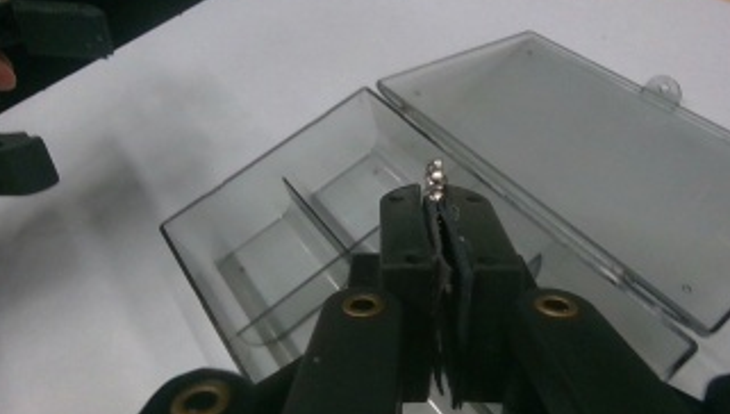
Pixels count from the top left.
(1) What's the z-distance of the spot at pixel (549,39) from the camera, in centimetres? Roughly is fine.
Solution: 31
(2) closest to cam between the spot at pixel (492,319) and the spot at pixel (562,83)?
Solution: spot at pixel (492,319)
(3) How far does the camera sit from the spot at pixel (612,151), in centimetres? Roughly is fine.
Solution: 25
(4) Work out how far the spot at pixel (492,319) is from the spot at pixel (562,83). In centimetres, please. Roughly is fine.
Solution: 25
